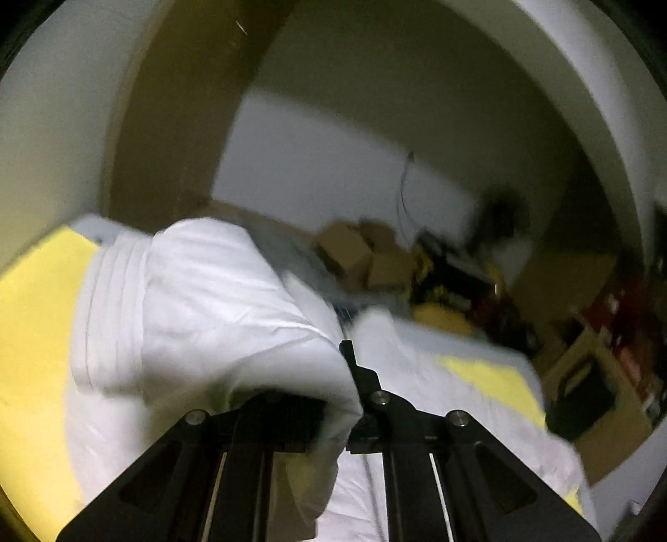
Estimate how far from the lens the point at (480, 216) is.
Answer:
Roughly 1.512 m from the viewpoint.
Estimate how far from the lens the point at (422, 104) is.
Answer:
Roughly 1.335 m from the viewpoint.
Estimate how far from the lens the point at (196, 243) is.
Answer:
Roughly 0.147 m from the viewpoint.
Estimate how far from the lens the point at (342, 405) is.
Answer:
Roughly 0.077 m from the viewpoint.
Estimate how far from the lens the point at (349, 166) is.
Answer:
Roughly 1.574 m from the viewpoint.
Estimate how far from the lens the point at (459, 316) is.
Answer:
Roughly 1.658 m from the viewpoint.
